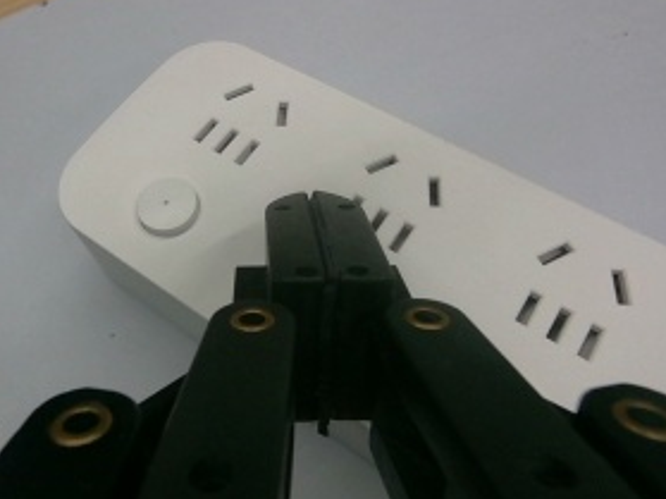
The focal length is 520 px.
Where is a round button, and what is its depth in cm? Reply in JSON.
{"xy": [165, 204], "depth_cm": 11.9}
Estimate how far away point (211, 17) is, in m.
0.19
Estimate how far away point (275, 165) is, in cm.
12.3
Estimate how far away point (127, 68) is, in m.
0.18
